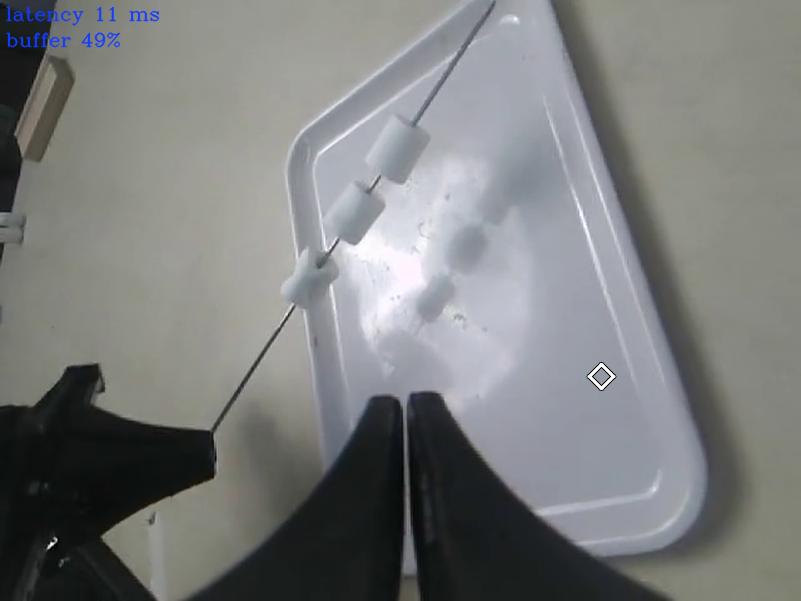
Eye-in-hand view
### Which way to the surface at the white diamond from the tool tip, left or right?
right

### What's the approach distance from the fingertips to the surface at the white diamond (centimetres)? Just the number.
11.9

